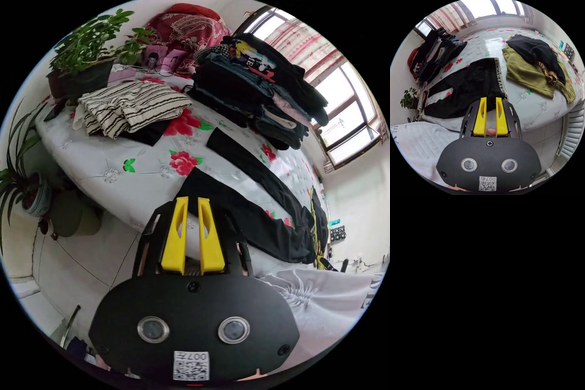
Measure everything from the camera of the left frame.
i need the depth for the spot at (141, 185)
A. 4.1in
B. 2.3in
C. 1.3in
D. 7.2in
D. 7.2in

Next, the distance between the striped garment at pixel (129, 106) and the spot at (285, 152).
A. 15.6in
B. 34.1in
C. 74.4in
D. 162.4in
B. 34.1in

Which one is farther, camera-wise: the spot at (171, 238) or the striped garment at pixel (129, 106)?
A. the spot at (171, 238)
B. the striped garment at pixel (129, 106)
B. the striped garment at pixel (129, 106)

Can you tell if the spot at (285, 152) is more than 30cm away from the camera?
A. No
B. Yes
B. Yes

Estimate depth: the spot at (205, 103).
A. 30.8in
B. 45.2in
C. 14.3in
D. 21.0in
C. 14.3in

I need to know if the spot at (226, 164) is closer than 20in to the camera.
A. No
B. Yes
B. Yes

